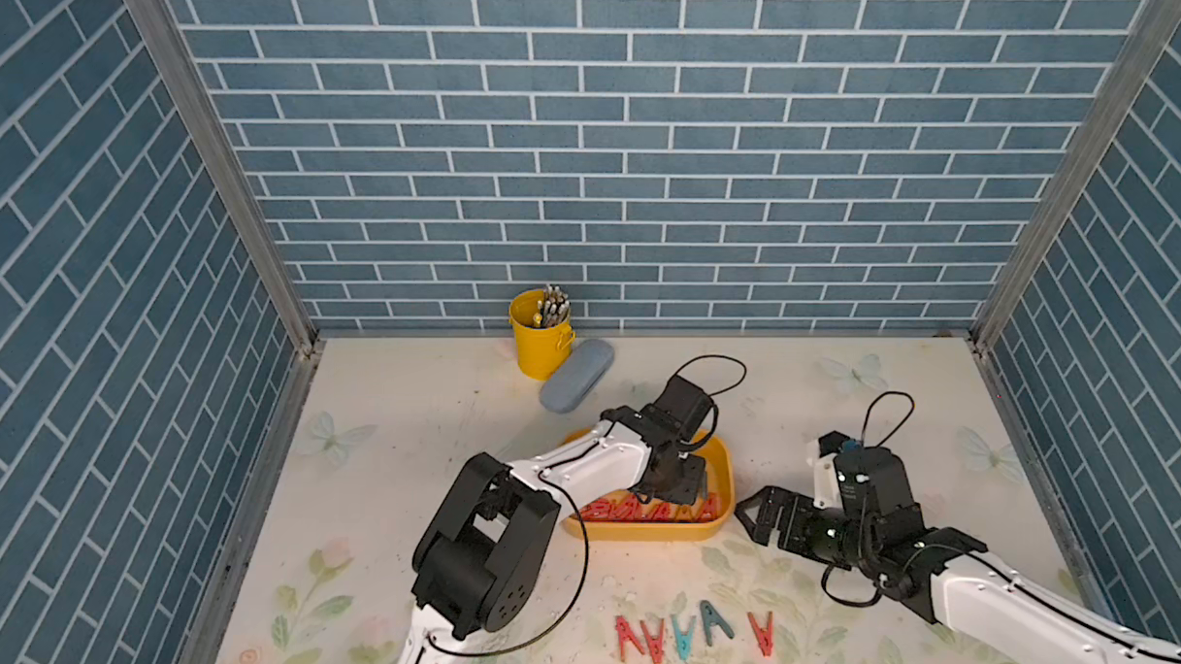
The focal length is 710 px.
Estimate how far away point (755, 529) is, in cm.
79.2
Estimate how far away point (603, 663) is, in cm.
87.9
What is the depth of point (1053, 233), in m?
1.085
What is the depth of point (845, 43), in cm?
88.8
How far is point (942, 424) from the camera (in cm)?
112.2
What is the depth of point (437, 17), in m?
0.865
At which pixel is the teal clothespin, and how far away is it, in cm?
(711, 618), 90.6 cm
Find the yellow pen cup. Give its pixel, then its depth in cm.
(544, 336), 110.4 cm
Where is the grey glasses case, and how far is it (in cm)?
(574, 381), 112.2 cm
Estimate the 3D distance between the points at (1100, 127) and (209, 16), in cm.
114.8
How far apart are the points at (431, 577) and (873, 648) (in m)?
0.578
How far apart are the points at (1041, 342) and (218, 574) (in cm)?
127.6
